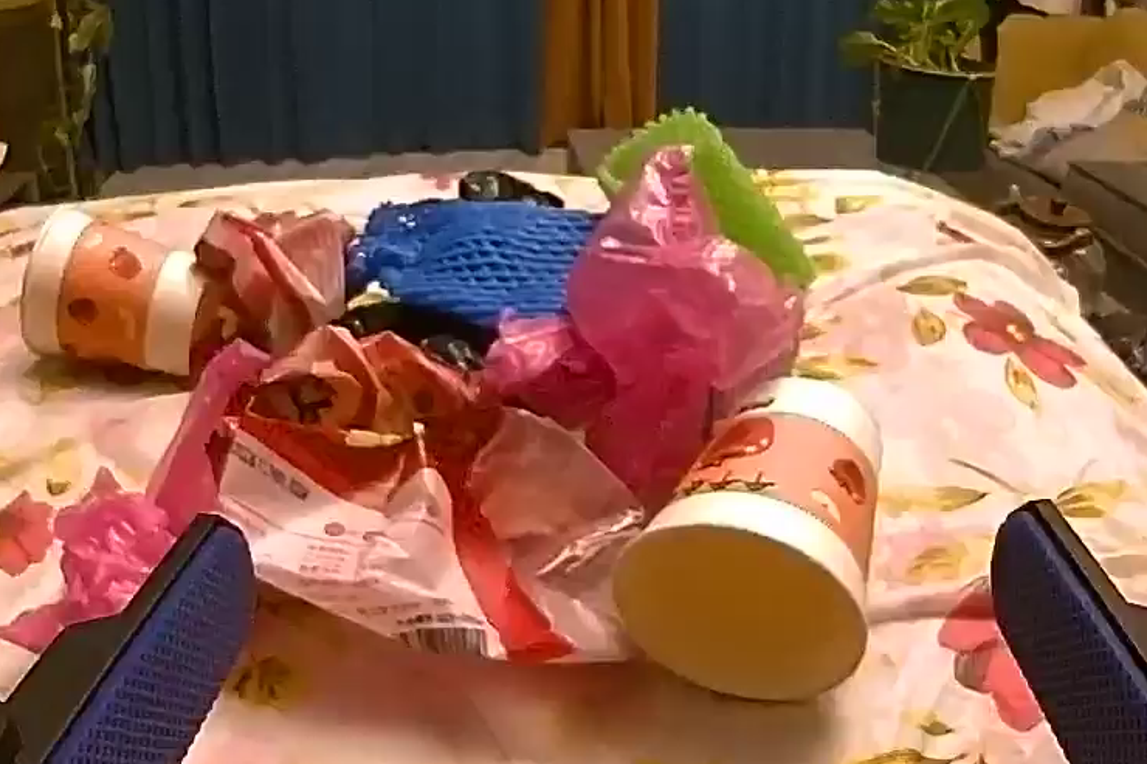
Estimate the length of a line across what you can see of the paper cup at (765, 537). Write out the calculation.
True size ~ 6.3 cm
Edge pixels: (646, 528), (870, 546)
Size in the image = sqrt((870 - 646)**2 + (546 - 528)**2) = 225 px
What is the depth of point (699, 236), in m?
0.32
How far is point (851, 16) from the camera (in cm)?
325.9
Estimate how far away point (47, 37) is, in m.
1.79
